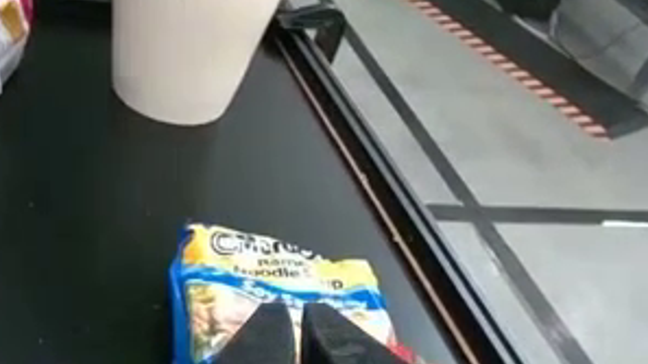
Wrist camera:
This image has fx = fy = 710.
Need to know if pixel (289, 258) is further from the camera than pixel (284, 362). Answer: Yep.
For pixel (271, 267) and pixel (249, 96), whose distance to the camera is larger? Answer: Pixel (249, 96) is more distant.
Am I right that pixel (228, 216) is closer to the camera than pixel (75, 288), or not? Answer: Nope.
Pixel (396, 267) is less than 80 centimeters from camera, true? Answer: Yep.
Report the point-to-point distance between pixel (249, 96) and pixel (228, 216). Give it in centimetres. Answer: About 16.1 centimeters apart.
